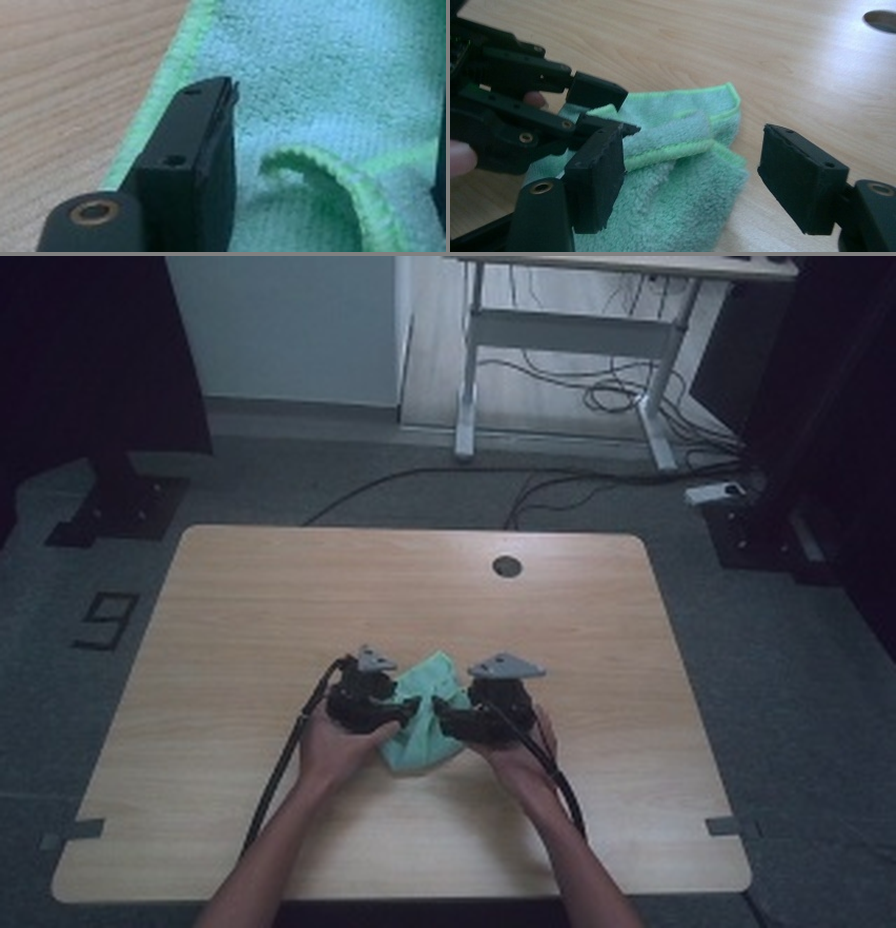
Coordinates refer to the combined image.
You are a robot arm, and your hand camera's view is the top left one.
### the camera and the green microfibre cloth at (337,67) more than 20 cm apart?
no

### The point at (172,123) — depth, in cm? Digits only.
9.0

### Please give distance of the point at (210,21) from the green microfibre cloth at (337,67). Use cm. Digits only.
3.4

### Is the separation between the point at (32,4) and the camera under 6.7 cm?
no

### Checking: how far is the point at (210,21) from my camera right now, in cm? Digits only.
13.7

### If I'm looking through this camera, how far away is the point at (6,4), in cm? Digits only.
14.7

